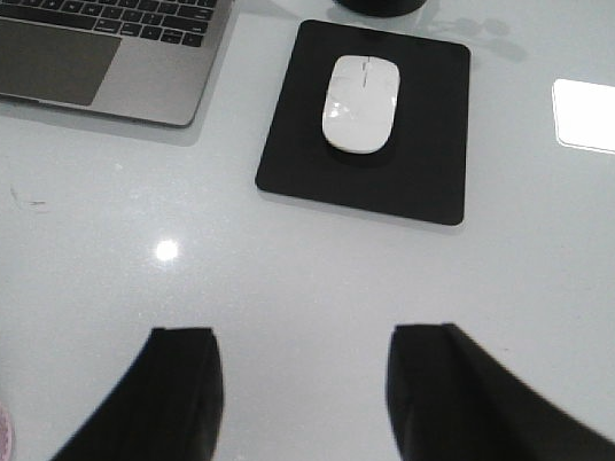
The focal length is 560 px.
Q1. What's the range from the camera to the spot at pixel 231,158? Measure in centimeters. Tell me briefly.
A1. It's roughly 45.1 cm from the lens.

Q2. What is the depth value of the spot at pixel 362,85? Measure in centimeters. Tell me briefly.
A2. The depth is 46.7 cm.

Q3. Estimate how far the spot at pixel 394,52 lies from the spot at pixel 362,85 in the physical scene. Measure in centimeters. Tell me briefly.
A3. ~8.4 cm

Q4. distance camera the spot at pixel 394,52
Measure in centimeters. Tell me briefly.
A4. Roughly 52.7 cm from the viewpoint.

Q5. How far does the spot at pixel 489,166 lie from the point of view of this shot? Measure in centimeters. Tell me briefly.
A5. Estimated at 46.6 cm.

Q6. is the spot at pixel 162,423 more distant from the lens than the spot at pixel 7,215
A6. no

Q7. what's the real distance the spot at pixel 231,158 to the spot at pixel 301,215
Measure in centimeters. Tell me briefly.
A7. About 7.7 cm apart.

Q8. Distance of the spot at pixel 301,215 from the lens? Measure in centimeters. Tell me briefly.
A8. Its depth is about 42.8 cm.

